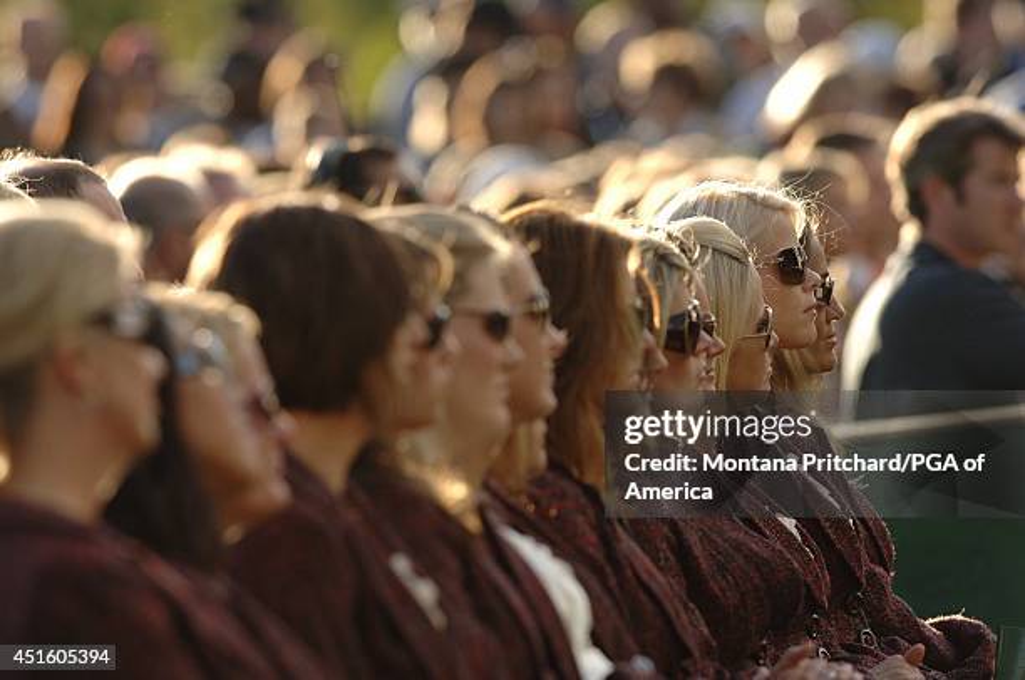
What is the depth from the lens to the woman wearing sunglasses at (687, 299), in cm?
1096.9
